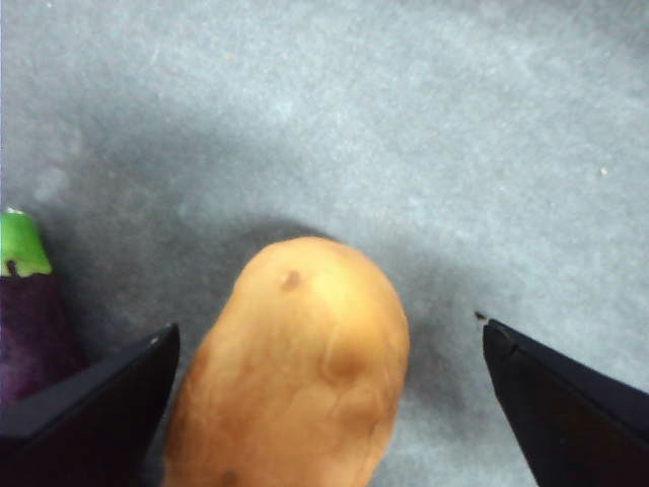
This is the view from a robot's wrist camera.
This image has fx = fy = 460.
Prompt: gripper to the yellow vegetable located at [289, 395]: go left or go right?
A. left
B. right
Response: A

Prompt: gripper to the eggplant located at [42, 352]: go left or go right?
A. right
B. left
Response: B

Prompt: Forward distance along the approach axis, fingertips to the eggplant located at [42, 352]?
A. 31 millimeters
B. 17 millimeters
Response: B

Prompt: How far away from the viewer does the yellow vegetable located at [289, 395] sit?
A. 47 millimeters
B. 73 millimeters
C. 113 millimeters
Response: C

